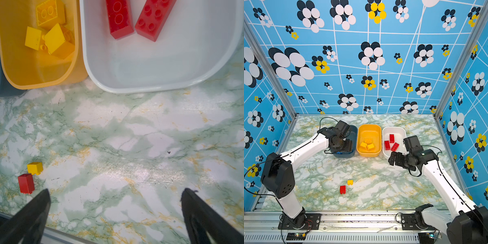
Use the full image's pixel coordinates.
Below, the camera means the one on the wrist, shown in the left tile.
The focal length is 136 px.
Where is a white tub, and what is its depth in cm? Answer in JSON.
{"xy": [162, 69], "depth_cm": 20.0}
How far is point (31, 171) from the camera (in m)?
0.314
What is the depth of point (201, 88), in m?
0.187
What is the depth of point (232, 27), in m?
0.123
